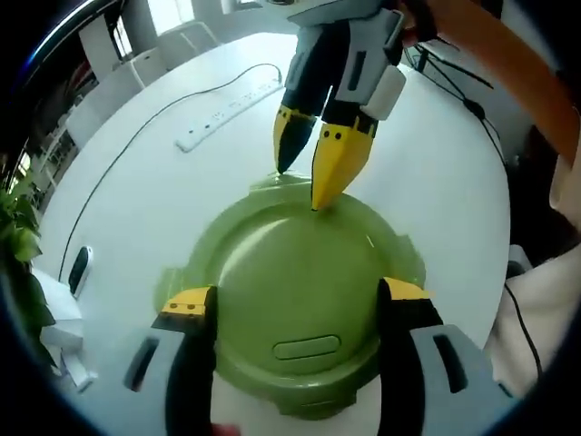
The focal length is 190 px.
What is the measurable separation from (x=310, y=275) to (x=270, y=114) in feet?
0.93

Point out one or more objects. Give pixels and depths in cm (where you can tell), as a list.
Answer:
- white tabletop (163,182): 24.8 cm
- white power strip (228,114): 31.3 cm
- dark remote (80,269)
- leafy plant (20,238)
- green food storage container (300,303): 10.7 cm

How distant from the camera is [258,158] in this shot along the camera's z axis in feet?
0.85

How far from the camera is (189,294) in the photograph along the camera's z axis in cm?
9.2

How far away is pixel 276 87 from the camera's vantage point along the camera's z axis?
354 mm

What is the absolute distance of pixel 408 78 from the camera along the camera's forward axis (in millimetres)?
410

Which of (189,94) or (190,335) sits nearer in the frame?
(190,335)

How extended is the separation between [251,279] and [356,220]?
8.1cm

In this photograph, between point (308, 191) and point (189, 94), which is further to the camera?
point (189, 94)

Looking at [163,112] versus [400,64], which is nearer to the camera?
[163,112]

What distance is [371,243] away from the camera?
122mm

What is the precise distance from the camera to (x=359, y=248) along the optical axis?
0.399 ft

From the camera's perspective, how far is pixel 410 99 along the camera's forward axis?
0.34m

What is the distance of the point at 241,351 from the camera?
0.300 ft

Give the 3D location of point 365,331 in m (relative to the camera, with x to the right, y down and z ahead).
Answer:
(0.043, 0.077, 0.096)

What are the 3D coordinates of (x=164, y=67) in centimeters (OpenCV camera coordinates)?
(-189.2, -202.7, 170.6)

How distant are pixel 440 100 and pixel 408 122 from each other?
0.804 feet
